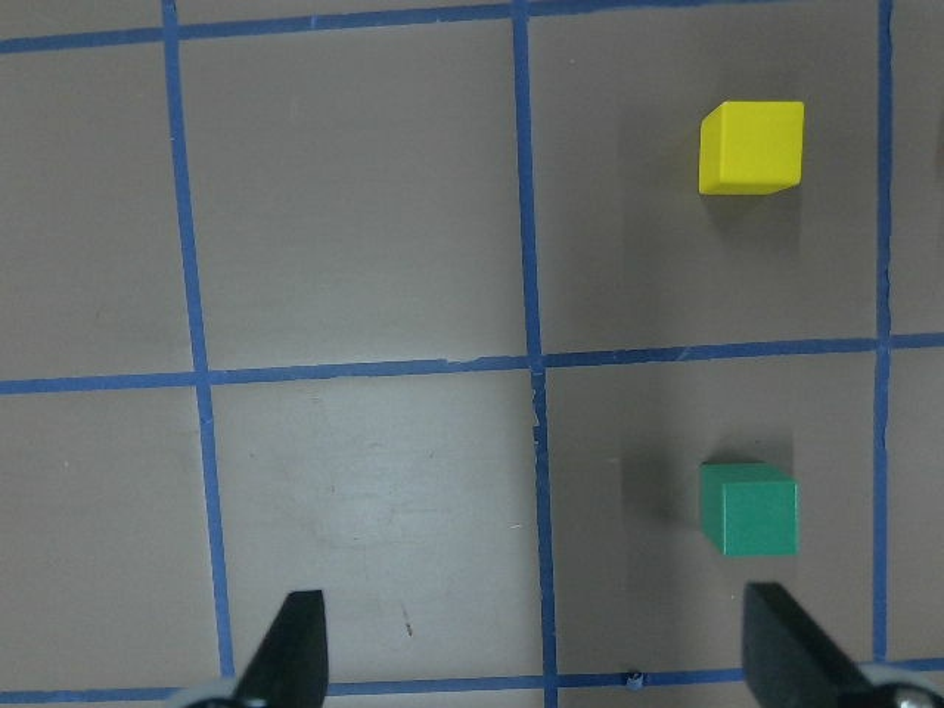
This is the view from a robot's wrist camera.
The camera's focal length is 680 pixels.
> Suppose the image is rotated 180 degrees. Which of the yellow cube at [752, 139] or the green block at [748, 500] would end up nearer the top edge?
the green block
> Which side of the frame should the arm head for if it wants to touch the green block at [748, 500]: left or right?
right
